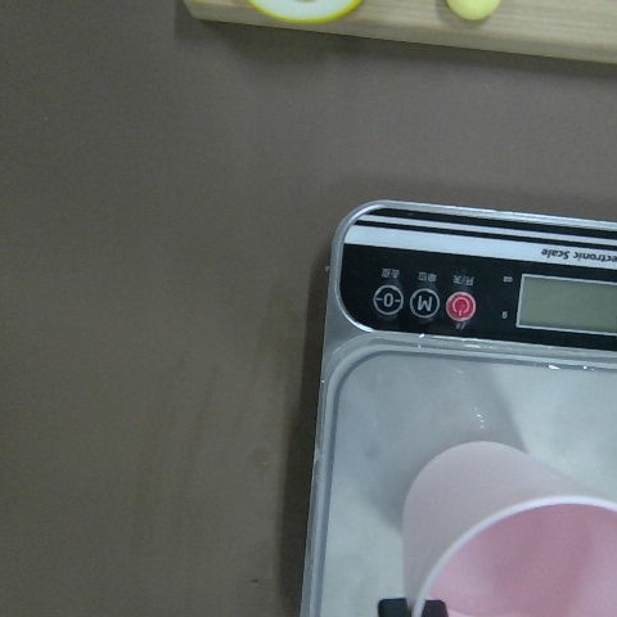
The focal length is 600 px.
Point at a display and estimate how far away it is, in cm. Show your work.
Position in the image: (584, 304)
Opposite edges: (581, 331), (586, 280)
Apparent size = √((586 − 581)² + (331 − 280)²) = 51 px
Real size ≈ 2.1 cm
Distance from the camera = focal length × real size ÷ apparent size = 600 × 2.1 ÷ 51 = 24.7 cm
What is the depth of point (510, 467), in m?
0.201
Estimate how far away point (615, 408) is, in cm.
23.1
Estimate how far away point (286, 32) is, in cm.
24.2
